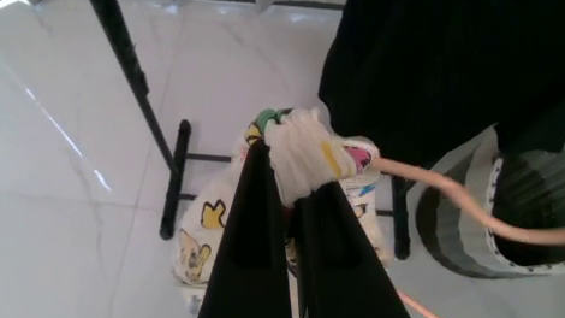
In the comparison between point (337, 78) and point (134, 115), the closer to the camera is point (337, 78).
The straight-line distance between point (134, 115) and point (48, 187) is 1.2 feet.
Taking depth into account, point (21, 112) and point (189, 163) are 2.1 feet apart.
The camera's distance to point (189, 163) comes out to 4.2 feet.
The direct distance between point (172, 109) and point (337, 78) works out to 2.3 feet.
The picture puts point (48, 187) at a depth of 3.9 feet.
Along the camera's viewing axis, point (21, 112) is 4.2 feet out.
The distance from the camera to point (185, 175) is 4.1 feet.
